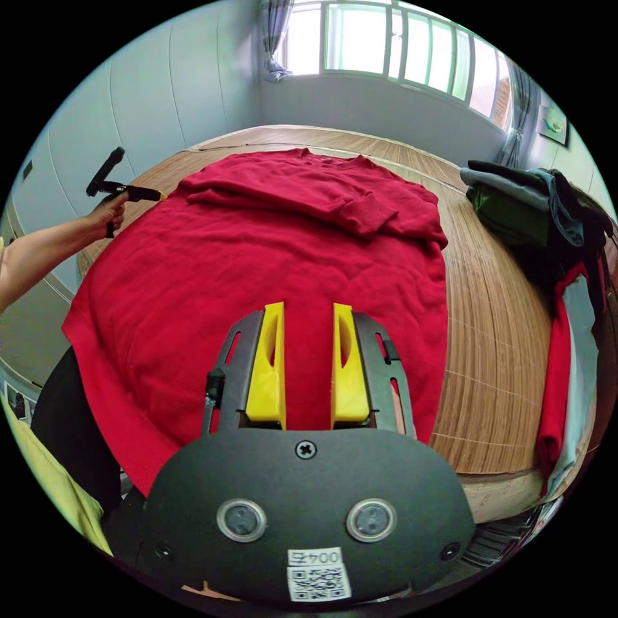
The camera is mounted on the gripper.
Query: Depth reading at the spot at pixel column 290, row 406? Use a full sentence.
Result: Along the camera's viewing axis, the spot at pixel column 290, row 406 is 6.1 inches out.
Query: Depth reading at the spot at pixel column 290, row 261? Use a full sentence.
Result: Along the camera's viewing axis, the spot at pixel column 290, row 261 is 9.5 inches out.
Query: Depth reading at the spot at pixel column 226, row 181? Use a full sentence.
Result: Along the camera's viewing axis, the spot at pixel column 226, row 181 is 12.2 inches out.
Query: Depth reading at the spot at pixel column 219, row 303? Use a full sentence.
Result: Along the camera's viewing axis, the spot at pixel column 219, row 303 is 8.1 inches out.
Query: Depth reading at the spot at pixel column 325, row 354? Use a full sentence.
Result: Along the camera's viewing axis, the spot at pixel column 325, row 354 is 7.1 inches out.
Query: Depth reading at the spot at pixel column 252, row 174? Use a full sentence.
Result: Along the camera's viewing axis, the spot at pixel column 252, row 174 is 14.2 inches out.
